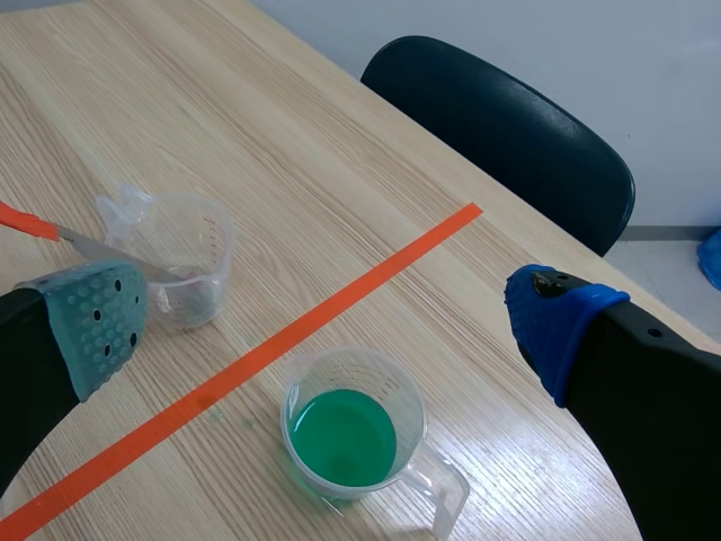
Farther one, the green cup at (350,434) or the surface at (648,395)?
The green cup at (350,434)
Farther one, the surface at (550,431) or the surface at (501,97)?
The surface at (501,97)
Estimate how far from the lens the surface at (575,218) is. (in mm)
543 millimetres
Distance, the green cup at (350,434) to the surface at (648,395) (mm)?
292 millimetres
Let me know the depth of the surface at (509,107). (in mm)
582 millimetres
